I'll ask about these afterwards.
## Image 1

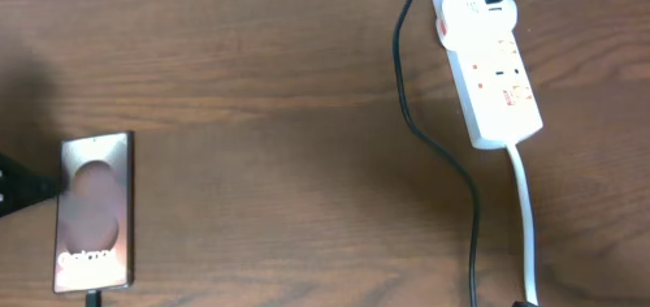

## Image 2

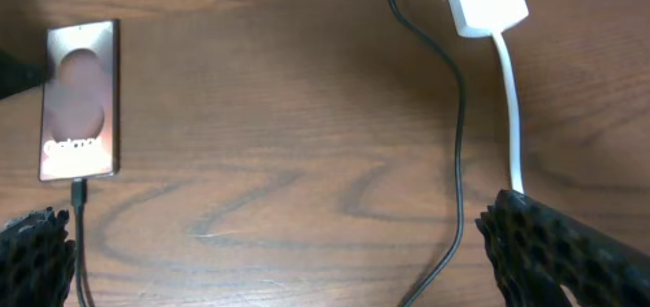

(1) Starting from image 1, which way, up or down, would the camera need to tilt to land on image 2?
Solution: Down.
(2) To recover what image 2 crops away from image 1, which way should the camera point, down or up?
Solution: Up.
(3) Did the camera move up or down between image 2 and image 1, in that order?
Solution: Up.
